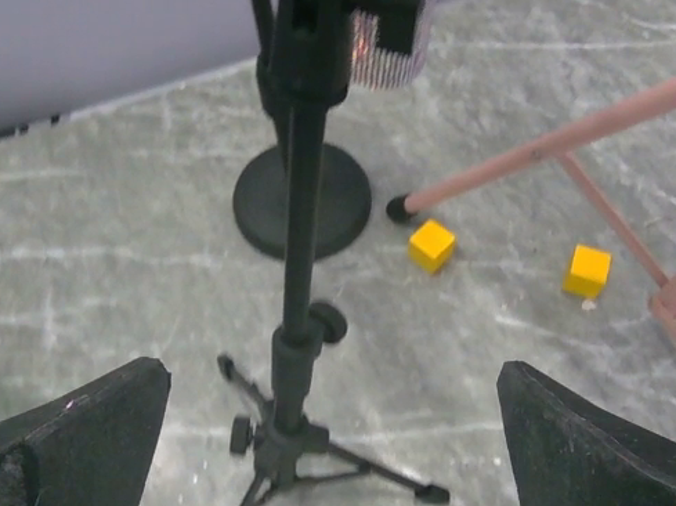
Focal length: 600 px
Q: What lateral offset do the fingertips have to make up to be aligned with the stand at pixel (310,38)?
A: left 0.5 cm
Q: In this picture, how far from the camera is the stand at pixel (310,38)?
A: 14.3 cm
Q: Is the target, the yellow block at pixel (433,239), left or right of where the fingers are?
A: right
